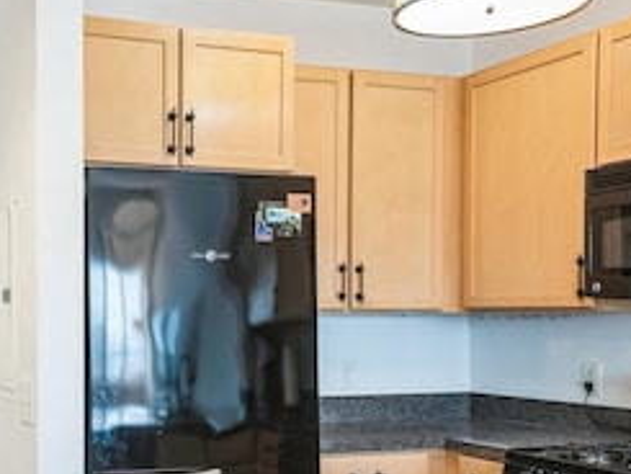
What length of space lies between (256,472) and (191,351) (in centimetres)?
42

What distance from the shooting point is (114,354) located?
236 centimetres

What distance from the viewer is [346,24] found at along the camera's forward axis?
3.95 metres

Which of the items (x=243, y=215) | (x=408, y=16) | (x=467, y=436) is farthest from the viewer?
(x=467, y=436)

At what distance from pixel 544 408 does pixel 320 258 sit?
3.59ft

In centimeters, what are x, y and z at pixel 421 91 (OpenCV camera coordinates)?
(38, -55, 371)

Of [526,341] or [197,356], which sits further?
[526,341]

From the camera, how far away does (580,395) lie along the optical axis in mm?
3645

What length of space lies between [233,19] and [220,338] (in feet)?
5.30

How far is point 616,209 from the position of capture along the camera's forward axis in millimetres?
3110

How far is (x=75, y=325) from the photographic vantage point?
7.58 feet

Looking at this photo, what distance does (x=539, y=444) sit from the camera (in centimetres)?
320

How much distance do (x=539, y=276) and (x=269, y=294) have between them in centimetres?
117

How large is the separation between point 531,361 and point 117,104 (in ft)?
6.70

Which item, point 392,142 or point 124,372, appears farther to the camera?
point 392,142

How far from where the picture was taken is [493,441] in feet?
10.6

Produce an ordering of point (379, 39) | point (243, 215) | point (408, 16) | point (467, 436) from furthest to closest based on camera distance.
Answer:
point (379, 39) > point (467, 436) > point (243, 215) > point (408, 16)

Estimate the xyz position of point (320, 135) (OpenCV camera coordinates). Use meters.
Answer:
(0.00, -0.37, 3.47)

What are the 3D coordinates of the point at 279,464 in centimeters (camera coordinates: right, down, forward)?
(-11, 67, 264)

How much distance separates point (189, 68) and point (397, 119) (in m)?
1.05

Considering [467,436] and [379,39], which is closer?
[467,436]

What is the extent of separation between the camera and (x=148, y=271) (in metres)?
2.44

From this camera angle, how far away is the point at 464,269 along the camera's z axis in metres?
3.73
